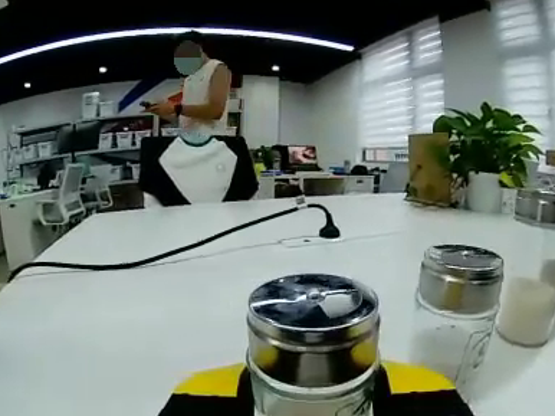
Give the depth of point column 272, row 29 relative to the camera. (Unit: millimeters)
3775 mm
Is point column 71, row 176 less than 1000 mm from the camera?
no
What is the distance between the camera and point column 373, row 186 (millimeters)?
3364 mm
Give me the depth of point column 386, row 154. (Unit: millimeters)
3752 mm
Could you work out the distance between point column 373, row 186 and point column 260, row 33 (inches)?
93.5 in
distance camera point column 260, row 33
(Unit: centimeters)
337.2 cm
